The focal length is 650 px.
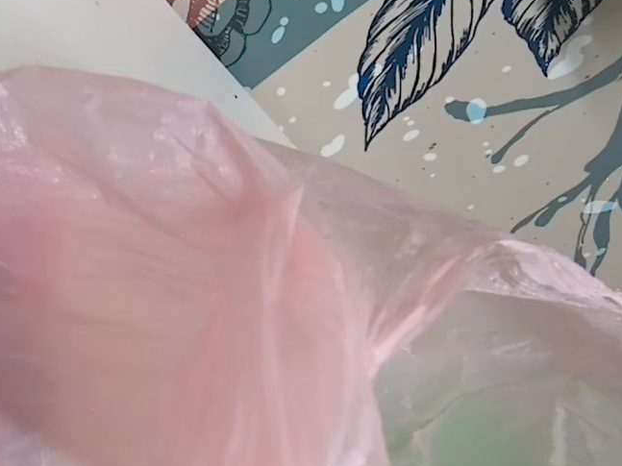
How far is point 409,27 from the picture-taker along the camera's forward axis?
639mm

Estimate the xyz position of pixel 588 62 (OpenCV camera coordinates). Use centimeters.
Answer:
(23.1, -14.1, 69.7)

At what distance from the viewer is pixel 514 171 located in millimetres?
788

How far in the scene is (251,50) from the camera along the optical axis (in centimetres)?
62.3

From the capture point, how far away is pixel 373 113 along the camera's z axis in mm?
702

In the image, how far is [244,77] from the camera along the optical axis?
0.642m

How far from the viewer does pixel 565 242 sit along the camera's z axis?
878 mm

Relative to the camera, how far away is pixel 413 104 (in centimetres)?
70.3

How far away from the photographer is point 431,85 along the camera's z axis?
2.265ft

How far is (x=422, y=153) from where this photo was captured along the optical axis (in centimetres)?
75.3
